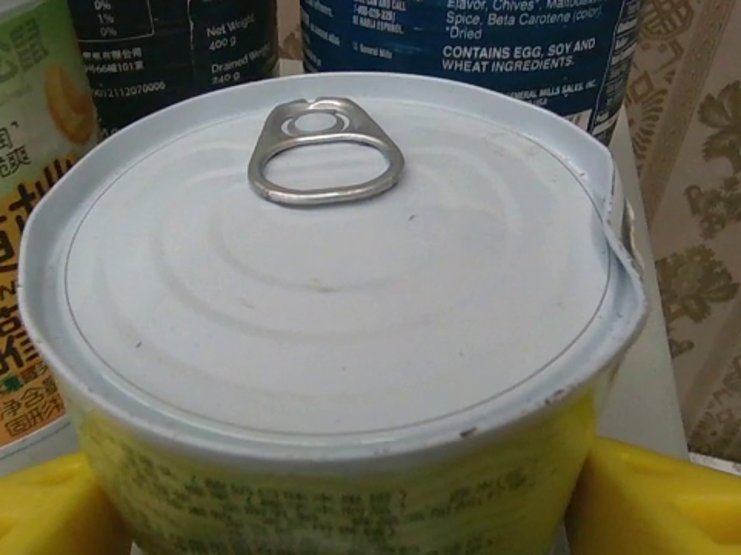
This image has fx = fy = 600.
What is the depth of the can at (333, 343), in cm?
5.7
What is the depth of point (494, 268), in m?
0.06
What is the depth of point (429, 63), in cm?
12.2
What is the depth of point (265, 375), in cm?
5.4
